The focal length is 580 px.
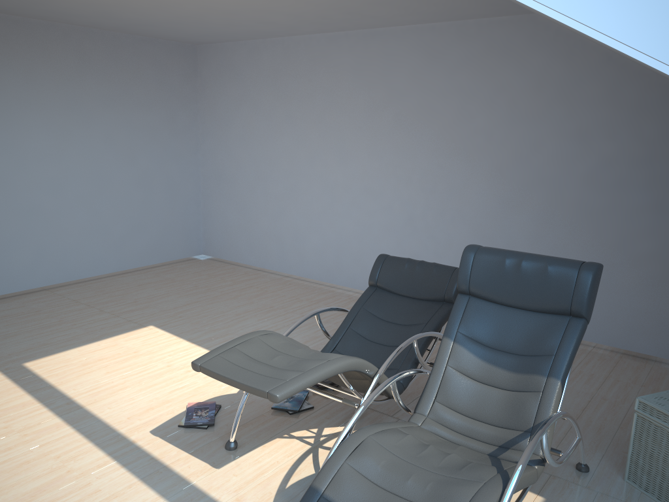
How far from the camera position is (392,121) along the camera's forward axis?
6.20 m

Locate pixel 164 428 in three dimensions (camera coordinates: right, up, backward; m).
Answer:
(-1.08, -1.13, -3.69)

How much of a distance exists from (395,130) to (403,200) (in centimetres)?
75

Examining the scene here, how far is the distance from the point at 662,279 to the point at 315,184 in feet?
12.4

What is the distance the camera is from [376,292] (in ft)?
14.2

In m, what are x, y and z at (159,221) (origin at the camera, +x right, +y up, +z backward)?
(-2.34, 0.40, -7.74)

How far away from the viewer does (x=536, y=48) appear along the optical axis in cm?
520

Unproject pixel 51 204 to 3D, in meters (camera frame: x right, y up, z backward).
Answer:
(-3.20, 0.53, -6.54)

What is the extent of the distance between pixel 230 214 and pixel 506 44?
4.21 meters

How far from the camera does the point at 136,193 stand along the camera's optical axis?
7.41 metres

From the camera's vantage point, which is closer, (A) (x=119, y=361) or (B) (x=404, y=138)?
(A) (x=119, y=361)

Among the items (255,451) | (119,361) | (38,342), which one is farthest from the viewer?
(38,342)

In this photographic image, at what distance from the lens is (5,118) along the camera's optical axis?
6024 mm

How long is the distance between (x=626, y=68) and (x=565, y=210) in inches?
50.1

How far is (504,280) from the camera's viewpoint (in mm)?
3198

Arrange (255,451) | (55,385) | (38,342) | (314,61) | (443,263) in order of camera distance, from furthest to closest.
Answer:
1. (314,61)
2. (443,263)
3. (38,342)
4. (55,385)
5. (255,451)

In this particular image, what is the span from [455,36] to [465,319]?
3.47m

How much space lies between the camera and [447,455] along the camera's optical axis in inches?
101

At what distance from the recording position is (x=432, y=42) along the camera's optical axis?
5787 mm

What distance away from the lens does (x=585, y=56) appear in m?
4.97

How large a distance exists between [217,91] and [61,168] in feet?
7.43

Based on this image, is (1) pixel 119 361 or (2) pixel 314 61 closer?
(1) pixel 119 361

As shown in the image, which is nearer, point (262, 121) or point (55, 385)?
point (55, 385)
